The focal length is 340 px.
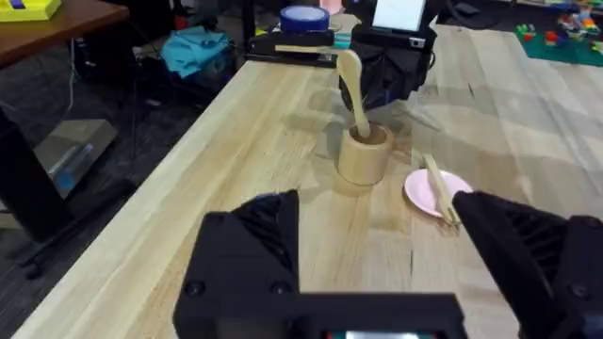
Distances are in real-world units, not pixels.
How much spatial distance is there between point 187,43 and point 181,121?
0.428m

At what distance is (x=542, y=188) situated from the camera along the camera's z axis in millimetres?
426

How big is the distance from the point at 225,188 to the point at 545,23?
935 millimetres

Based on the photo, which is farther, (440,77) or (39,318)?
(440,77)

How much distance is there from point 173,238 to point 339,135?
26.7cm

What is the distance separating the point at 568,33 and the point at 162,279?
1009 millimetres

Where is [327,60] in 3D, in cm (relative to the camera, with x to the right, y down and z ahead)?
(5.5, -21.4, 65.5)

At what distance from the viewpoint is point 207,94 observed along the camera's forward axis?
196.6cm

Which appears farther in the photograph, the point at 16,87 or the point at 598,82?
the point at 16,87

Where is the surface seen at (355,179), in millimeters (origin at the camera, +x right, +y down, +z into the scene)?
(70, 8, 419)

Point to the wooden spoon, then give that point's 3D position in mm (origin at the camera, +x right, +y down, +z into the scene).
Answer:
(351, 87), at (55, -88, 354)

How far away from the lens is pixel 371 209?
0.395 meters

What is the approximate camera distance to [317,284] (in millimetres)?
322

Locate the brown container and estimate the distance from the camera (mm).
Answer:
(363, 156), 395 mm

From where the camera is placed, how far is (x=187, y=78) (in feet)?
6.427

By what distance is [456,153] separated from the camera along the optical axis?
0.474 metres

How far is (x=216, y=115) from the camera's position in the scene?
0.531 m

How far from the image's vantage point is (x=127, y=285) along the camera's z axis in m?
0.316

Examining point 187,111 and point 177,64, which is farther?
point 187,111
